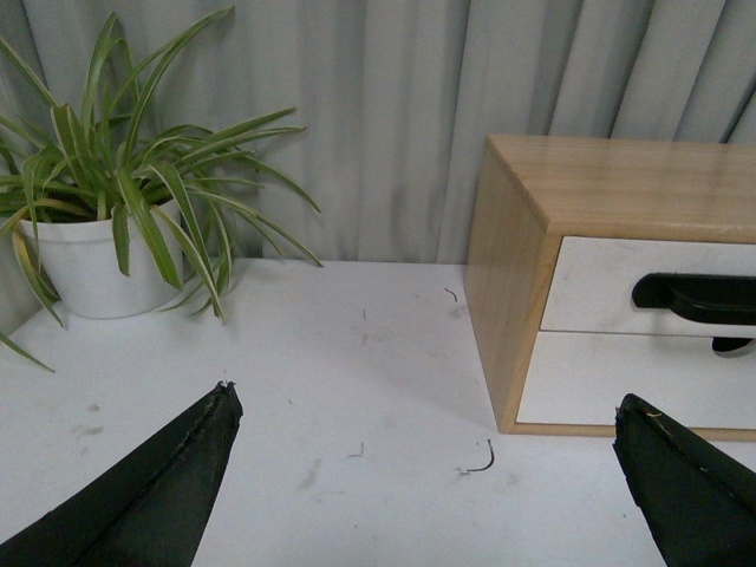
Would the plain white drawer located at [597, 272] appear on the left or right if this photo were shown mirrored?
left

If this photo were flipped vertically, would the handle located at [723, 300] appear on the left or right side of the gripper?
right

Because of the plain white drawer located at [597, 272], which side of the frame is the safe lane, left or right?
left

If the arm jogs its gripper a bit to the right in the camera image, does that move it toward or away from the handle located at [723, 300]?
toward

